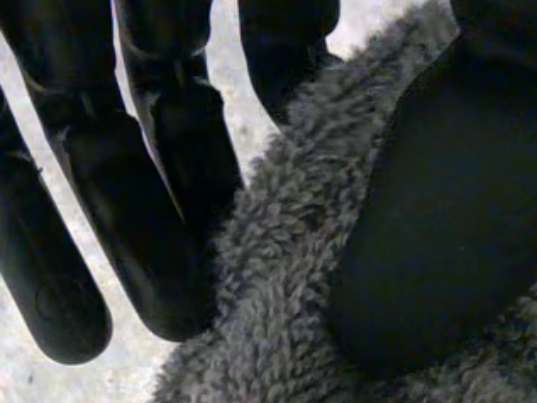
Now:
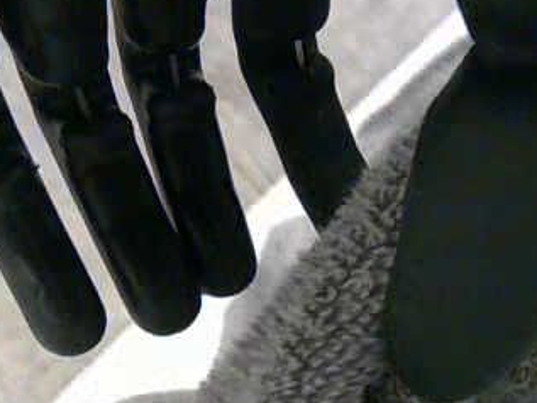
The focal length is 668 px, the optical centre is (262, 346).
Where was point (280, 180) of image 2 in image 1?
hidden
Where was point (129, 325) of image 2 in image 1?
out of view
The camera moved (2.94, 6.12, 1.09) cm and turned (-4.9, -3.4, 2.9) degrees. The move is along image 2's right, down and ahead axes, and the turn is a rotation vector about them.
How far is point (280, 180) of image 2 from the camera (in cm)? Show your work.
In image 1: hidden, so can't triangulate
Depth ≈ 65.9 cm
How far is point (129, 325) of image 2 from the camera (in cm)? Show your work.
In image 1: out of view, so can't triangulate
Depth ≈ 63.7 cm
